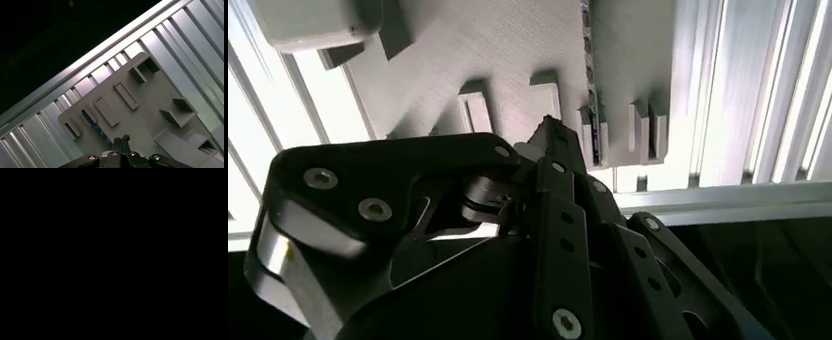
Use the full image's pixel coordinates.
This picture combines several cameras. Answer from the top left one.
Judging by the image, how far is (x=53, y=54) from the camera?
101.3cm

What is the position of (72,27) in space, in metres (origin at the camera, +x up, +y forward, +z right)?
(0.435, 1.021, -0.285)

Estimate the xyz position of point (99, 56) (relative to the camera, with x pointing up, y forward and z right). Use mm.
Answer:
(57, 271, -24)

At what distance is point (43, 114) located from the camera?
0.856 feet

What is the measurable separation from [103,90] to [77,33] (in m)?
0.890

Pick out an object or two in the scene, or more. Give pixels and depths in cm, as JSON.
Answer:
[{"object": "grey tray", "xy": [151, 94], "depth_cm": 26.1}]

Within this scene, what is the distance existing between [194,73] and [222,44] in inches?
3.31

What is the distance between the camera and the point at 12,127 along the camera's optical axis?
0.257 metres

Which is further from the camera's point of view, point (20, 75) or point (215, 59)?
point (20, 75)

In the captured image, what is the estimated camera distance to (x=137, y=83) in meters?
0.262

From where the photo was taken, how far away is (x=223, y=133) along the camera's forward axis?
270mm

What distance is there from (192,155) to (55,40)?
42.58 inches

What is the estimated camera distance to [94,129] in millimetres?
256

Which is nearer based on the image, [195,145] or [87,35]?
[195,145]

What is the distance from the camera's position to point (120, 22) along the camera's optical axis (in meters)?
1.019

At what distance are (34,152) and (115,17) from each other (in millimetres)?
1010

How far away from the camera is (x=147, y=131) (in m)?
0.258

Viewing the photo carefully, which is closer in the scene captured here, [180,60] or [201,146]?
[201,146]
